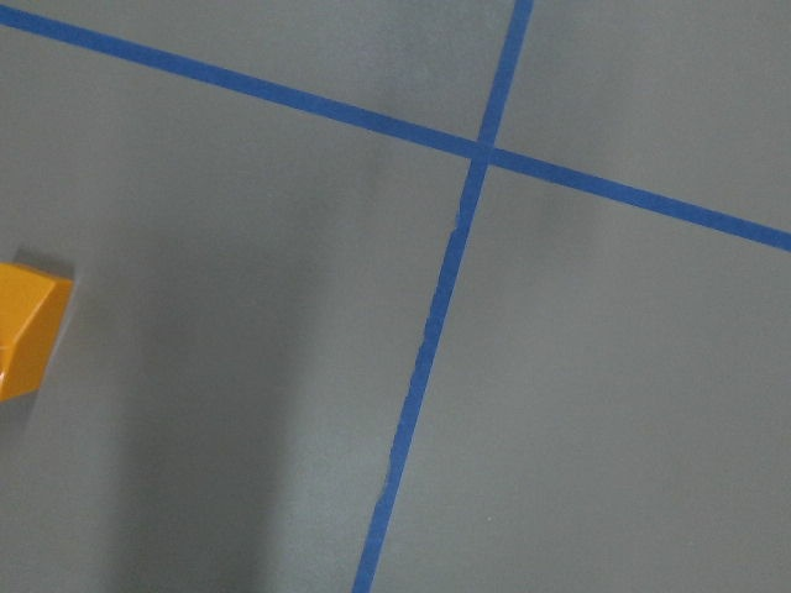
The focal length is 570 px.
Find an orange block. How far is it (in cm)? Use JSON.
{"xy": [33, 297], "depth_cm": 28.7}
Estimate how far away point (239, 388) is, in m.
0.318
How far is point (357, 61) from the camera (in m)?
0.313
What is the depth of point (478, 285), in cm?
32.2
